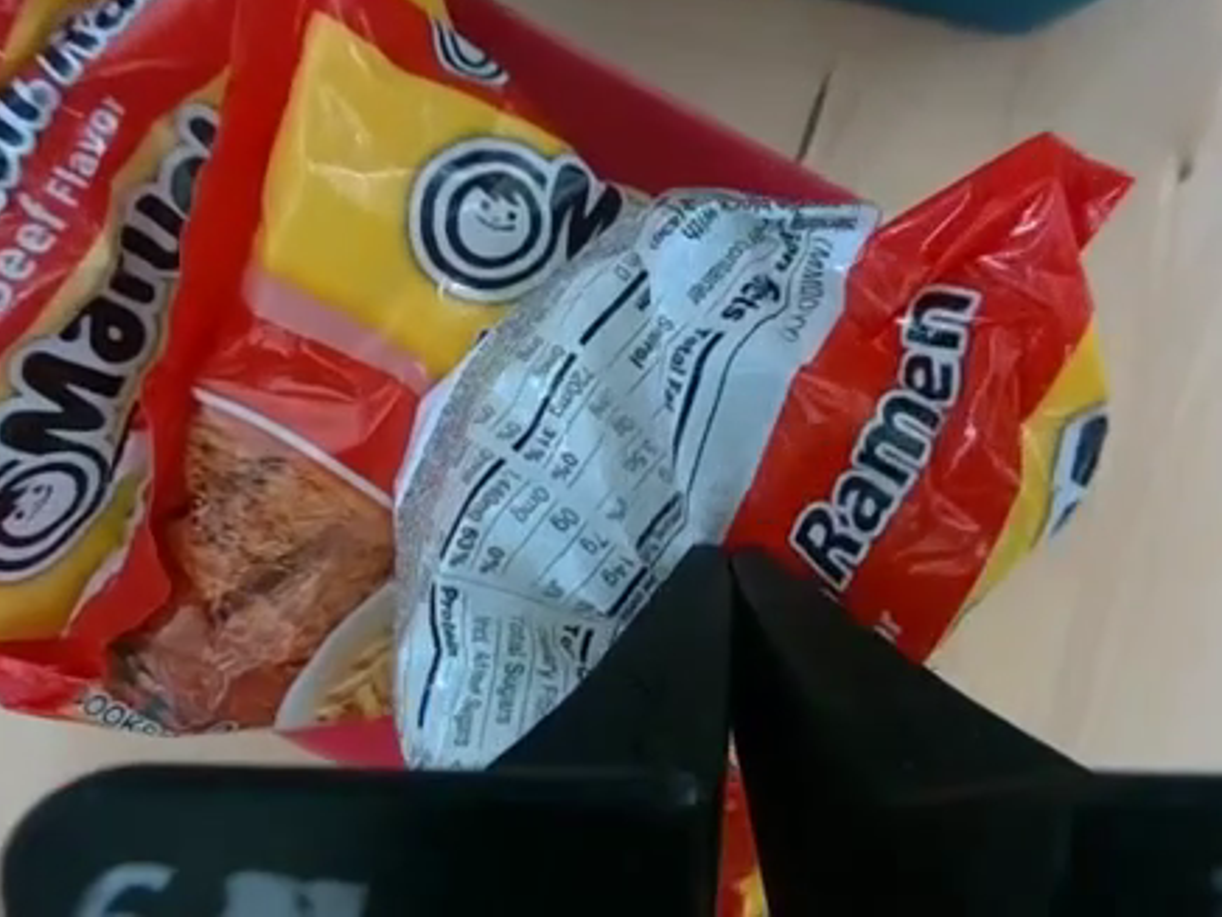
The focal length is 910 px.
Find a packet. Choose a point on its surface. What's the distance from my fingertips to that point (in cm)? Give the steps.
Where the fingertips would meet: pixel (720, 580), depth ≈ 11.0 cm
Packet: pixel (791, 382), depth ≈ 10.3 cm
Forward = object depth - fingertip depth = 10.3 - 11.0 = -0.7 cm
Right of the fingertips ≈ 0.7 cm
Down from the fingertips ≈ -2.3 cm
Straight-line distance = √(forward² + right² + down²) = √((-0.7)² + 0.7² + (-2.3)²) = 2.5 cm
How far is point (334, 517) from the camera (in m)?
0.126
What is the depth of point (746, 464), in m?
0.103
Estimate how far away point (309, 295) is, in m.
0.117
